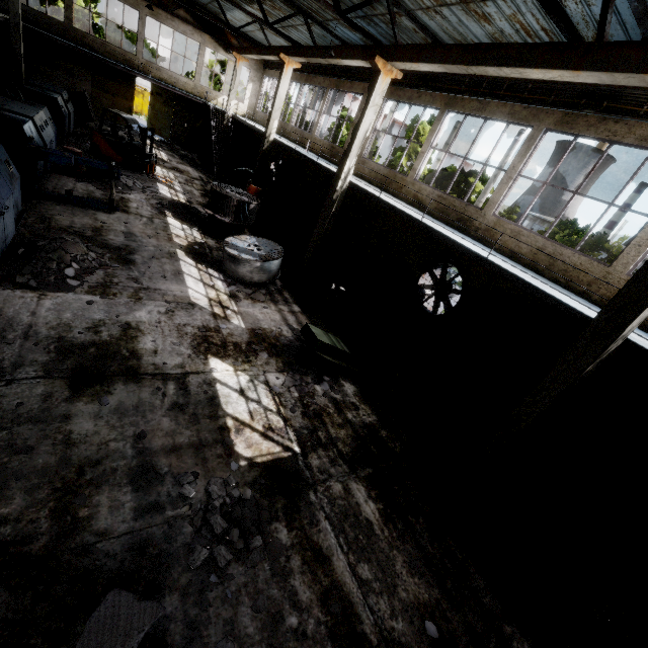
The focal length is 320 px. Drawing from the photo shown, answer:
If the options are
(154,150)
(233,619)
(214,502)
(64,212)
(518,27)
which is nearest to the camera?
(233,619)

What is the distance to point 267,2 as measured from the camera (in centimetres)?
1645

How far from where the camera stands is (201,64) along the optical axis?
25734mm

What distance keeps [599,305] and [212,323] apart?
9898 mm

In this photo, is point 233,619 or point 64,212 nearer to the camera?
point 233,619

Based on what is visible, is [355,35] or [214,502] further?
[355,35]

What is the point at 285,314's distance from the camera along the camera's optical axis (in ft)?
33.9

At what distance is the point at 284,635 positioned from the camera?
3.85 meters

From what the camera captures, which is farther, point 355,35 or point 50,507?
point 355,35

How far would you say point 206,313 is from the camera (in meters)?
8.75

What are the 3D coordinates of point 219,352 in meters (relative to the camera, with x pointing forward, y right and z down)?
(7.62, -2.46, 0.68)

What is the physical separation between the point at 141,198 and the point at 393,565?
51.6 ft

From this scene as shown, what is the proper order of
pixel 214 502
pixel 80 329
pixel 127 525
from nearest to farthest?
1. pixel 127 525
2. pixel 214 502
3. pixel 80 329

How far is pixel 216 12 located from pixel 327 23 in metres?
13.8

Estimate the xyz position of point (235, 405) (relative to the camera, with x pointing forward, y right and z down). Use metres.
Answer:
(6.48, -1.77, 1.63)

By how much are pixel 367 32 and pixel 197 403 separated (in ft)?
41.6

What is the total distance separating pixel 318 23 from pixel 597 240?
21317mm

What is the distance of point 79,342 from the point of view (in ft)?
20.7

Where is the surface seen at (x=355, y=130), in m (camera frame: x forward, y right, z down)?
(11.77, 1.16, -7.04)

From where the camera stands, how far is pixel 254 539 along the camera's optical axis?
4.54m

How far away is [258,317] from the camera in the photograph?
9586mm

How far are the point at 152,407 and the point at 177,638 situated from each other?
329 centimetres

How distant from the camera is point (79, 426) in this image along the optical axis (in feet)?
16.3
